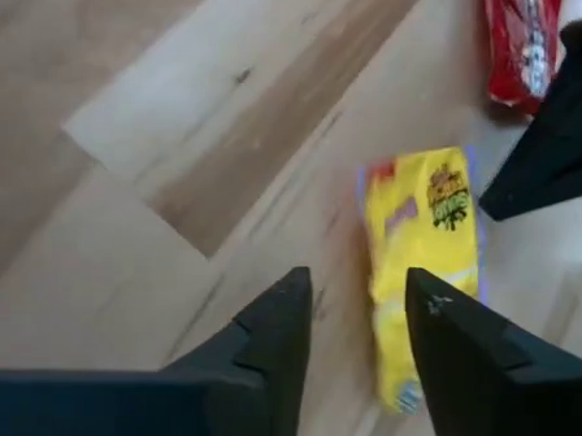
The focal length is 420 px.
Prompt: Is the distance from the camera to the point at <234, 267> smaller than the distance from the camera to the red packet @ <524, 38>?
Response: yes

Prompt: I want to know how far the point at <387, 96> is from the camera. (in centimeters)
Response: Roughly 14.1 centimeters from the viewpoint.

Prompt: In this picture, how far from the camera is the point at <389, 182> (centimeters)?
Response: 13.6 centimeters or so.

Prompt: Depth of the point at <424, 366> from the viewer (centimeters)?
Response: Estimated at 8.7 centimeters.

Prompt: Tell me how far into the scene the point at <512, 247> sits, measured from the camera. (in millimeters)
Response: Approximately 197 millimeters.

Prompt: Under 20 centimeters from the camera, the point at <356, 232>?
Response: yes

